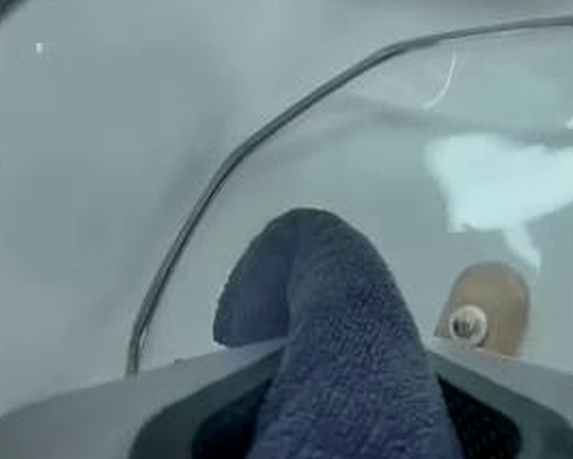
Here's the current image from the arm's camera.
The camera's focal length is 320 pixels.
further back: the point at (182, 61) or the point at (436, 238) = the point at (436, 238)
sensor-to-point at (67, 98) distance = 11.8 cm
the point at (253, 7) distance from lens = 16.6 cm
camera depth of the point at (384, 85) = 19.7 cm
the point at (362, 207) distance to camera = 19.3 cm
depth reading for the point at (63, 11) = 10.2 cm
the point at (362, 207) to the point at (182, 61) straight line = 13.1 cm
